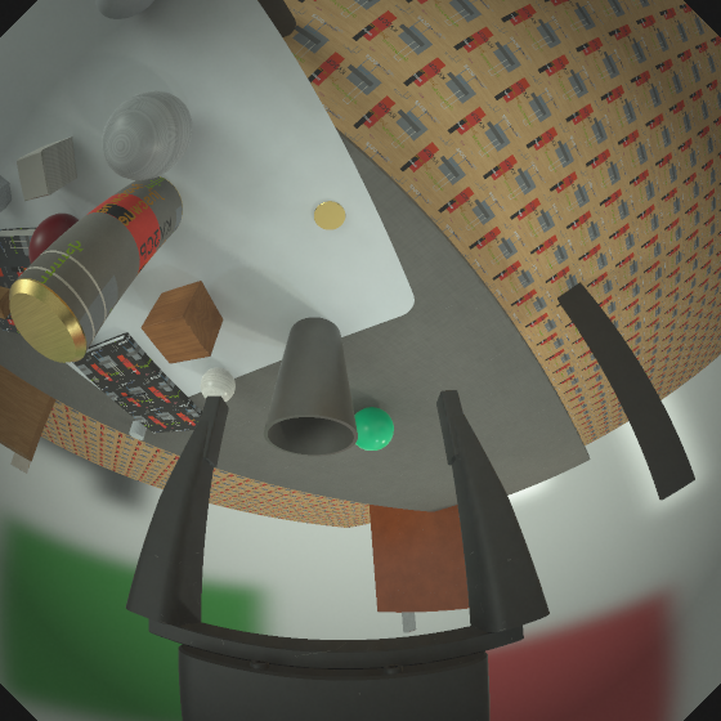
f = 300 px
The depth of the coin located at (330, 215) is 193 mm.
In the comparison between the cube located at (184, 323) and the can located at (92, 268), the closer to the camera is the can.
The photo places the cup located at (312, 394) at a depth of 203 mm.
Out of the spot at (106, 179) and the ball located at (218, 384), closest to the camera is the spot at (106, 179).
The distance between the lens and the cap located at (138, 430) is 396 mm.
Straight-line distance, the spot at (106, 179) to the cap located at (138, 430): 401 mm.
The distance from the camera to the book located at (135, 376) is 298 mm.
